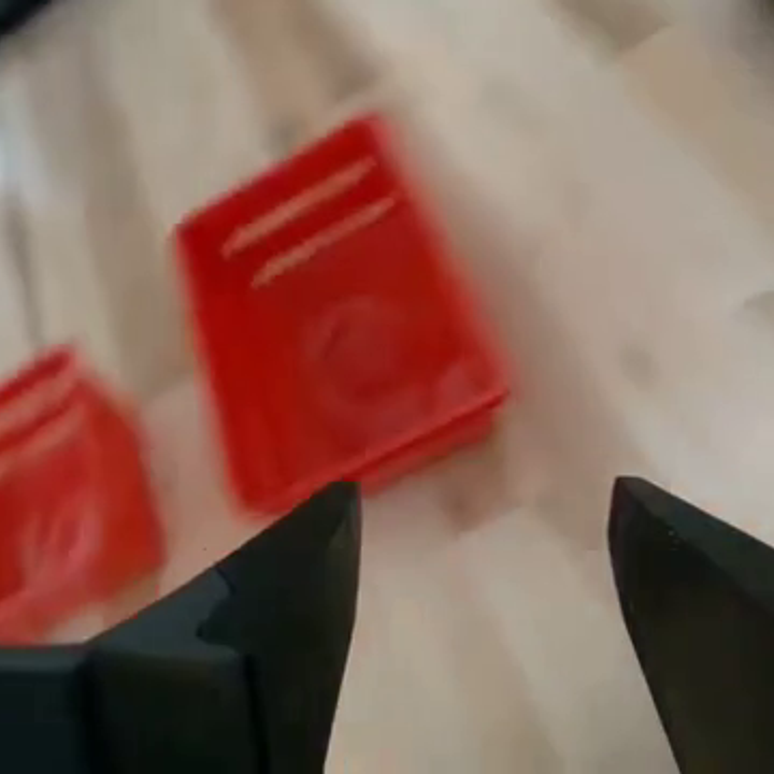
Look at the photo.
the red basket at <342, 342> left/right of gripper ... Left.
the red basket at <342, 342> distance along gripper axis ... 0.23 m.
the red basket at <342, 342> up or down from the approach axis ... Down.
